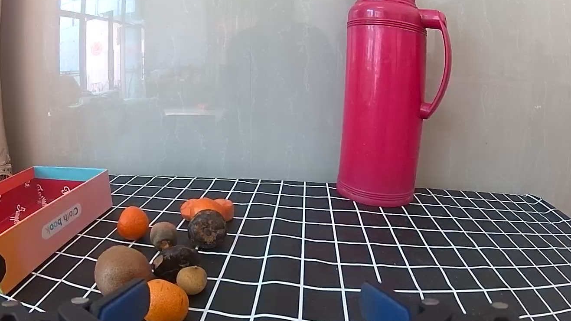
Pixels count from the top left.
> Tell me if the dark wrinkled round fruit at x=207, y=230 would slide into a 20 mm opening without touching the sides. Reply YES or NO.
NO
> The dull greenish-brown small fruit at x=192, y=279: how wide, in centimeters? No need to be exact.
3 cm
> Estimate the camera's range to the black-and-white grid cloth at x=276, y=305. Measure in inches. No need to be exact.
11 in
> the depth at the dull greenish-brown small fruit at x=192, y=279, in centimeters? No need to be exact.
27 cm
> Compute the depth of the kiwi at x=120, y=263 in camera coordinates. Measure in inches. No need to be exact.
10 in
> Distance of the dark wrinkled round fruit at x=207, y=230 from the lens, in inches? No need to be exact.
14 in
